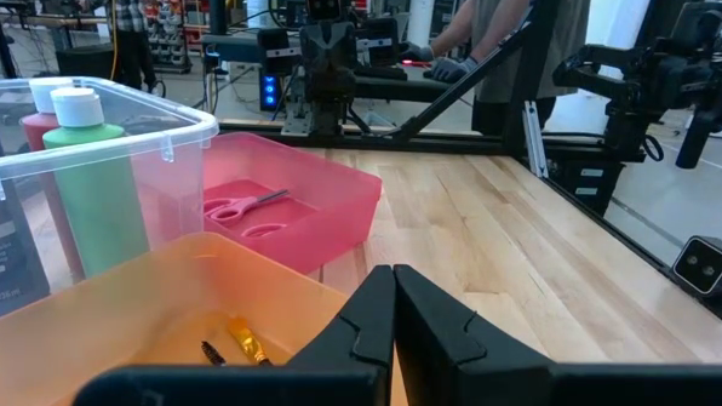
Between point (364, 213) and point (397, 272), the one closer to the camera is point (397, 272).
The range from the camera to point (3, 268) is 21.3 cm.
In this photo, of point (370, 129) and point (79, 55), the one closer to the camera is point (370, 129).
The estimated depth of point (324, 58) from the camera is 49.9 cm.
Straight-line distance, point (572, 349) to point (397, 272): 27.9 cm.
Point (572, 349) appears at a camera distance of 30.8 cm.
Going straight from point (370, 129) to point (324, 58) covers 28.7 cm.
